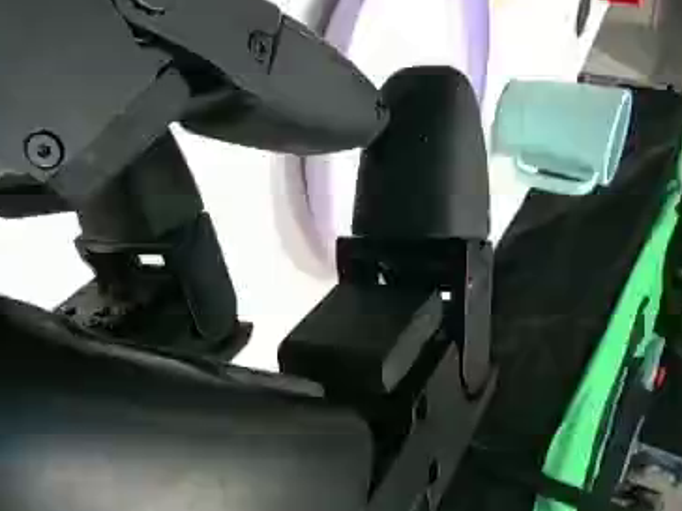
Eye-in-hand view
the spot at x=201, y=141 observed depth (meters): 0.274
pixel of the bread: No bread in this image
